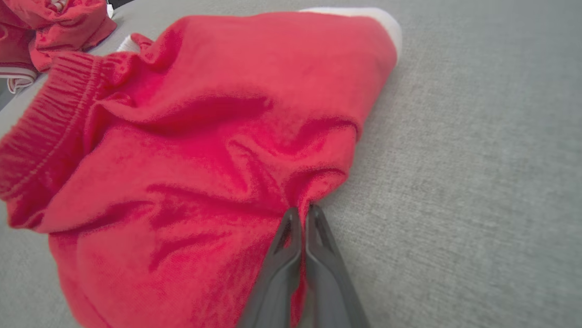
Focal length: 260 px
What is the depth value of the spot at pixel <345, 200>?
approximately 10.9 cm
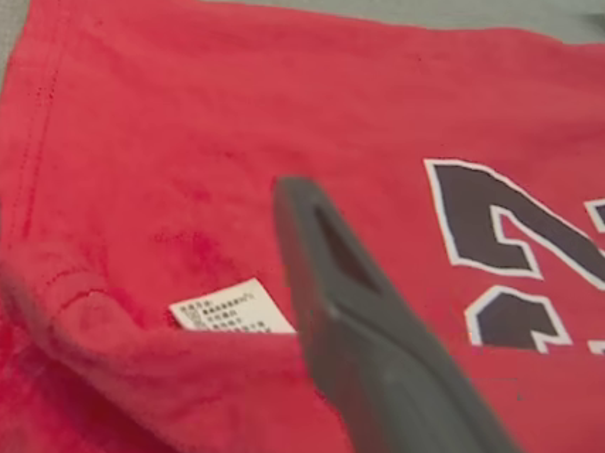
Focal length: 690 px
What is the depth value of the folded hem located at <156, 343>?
approximately 14.6 cm
